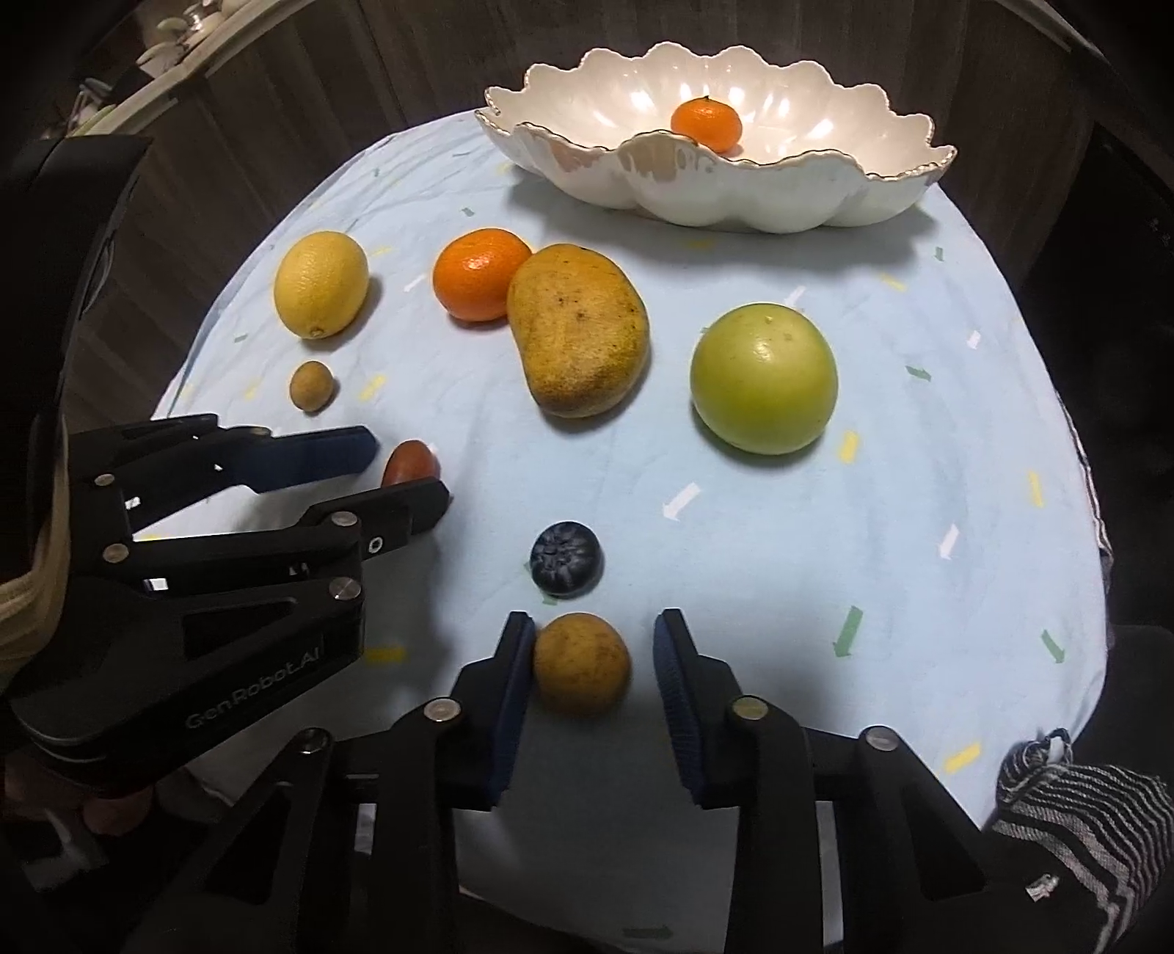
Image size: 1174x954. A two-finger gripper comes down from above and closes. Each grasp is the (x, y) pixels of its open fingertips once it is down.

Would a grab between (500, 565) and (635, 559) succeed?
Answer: Yes

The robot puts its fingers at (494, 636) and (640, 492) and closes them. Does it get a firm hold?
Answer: No

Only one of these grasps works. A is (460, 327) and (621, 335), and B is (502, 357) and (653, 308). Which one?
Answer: B

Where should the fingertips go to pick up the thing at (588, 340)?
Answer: [[494, 368], [668, 315]]

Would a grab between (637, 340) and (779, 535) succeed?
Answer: No

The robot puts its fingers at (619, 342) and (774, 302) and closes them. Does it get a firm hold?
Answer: No

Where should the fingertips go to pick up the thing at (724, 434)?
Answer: [[658, 372], [856, 434]]

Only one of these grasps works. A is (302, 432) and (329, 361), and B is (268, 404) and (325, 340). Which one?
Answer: A

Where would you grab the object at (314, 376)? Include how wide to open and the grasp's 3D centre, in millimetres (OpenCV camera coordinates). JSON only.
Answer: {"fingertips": [[286, 431], [351, 360]], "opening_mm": 45, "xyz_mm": [-128, -51, 178]}

